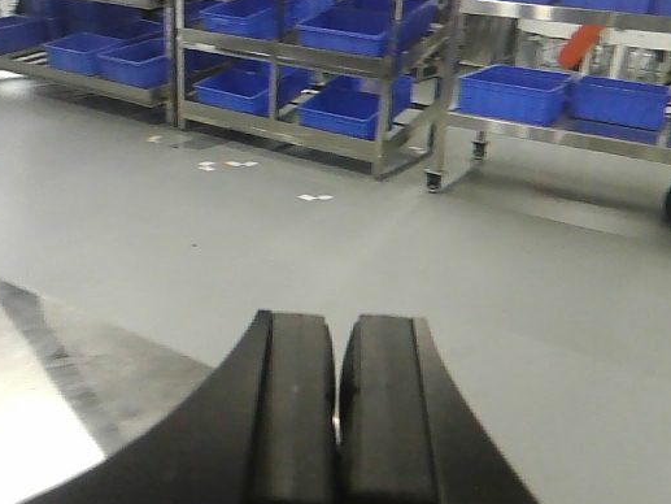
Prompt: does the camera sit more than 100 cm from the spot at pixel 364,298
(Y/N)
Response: Y.

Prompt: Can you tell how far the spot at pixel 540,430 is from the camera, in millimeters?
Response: It's 1430 mm away.

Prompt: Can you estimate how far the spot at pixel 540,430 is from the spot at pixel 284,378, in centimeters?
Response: That's roughly 145.4 cm.

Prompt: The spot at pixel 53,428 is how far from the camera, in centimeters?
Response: About 36.9 cm.

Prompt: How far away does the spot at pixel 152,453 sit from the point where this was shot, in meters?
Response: 0.077 m.

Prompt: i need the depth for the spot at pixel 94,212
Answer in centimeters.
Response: The depth is 237.8 cm.

